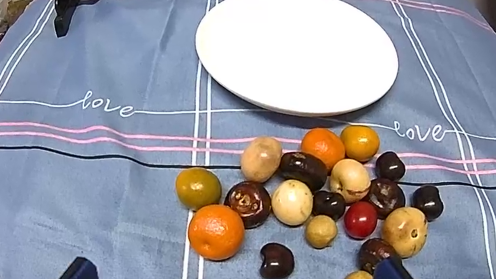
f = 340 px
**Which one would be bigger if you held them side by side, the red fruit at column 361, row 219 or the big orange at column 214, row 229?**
big orange

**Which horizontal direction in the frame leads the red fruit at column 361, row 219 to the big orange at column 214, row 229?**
left

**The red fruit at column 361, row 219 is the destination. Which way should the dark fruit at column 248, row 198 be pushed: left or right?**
right

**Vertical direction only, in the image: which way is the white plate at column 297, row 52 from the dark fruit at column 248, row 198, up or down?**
up

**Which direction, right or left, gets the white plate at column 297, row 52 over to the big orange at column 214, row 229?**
left

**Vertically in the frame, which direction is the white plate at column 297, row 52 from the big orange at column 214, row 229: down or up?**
up

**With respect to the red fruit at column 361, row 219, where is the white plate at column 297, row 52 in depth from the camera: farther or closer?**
farther

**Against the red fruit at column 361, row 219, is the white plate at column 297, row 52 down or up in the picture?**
up

